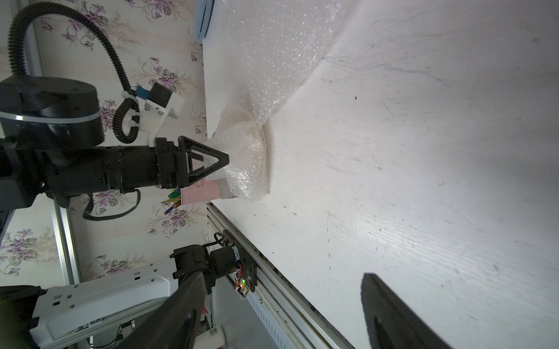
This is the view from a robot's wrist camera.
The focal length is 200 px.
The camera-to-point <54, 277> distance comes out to 55 centimeters.
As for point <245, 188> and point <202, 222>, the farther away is point <202, 222>.
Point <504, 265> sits 12 centimeters from the camera.
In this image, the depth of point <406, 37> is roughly 16 centimeters.
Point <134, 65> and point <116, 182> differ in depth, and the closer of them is point <116, 182>.
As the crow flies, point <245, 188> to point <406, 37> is 27 centimeters.
